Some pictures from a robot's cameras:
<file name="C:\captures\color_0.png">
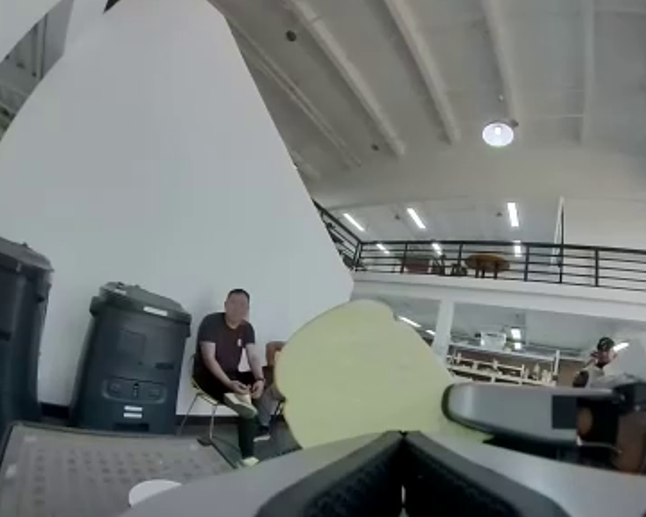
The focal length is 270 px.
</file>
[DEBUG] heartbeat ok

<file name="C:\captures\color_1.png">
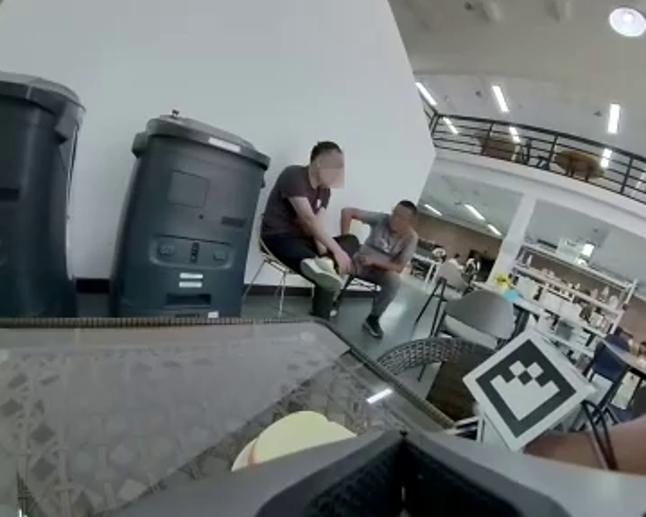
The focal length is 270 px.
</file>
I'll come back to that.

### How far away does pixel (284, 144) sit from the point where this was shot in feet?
approx. 6.8 feet

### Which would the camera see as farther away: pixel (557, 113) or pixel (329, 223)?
pixel (557, 113)

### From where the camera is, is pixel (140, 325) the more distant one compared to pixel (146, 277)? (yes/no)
no

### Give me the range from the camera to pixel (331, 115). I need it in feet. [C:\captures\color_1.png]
approx. 7.2 feet

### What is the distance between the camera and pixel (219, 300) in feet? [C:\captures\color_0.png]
approx. 8.4 feet

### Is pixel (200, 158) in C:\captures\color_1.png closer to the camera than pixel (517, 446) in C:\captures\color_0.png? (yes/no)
no

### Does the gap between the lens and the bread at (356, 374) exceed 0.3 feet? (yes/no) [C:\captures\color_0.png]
yes

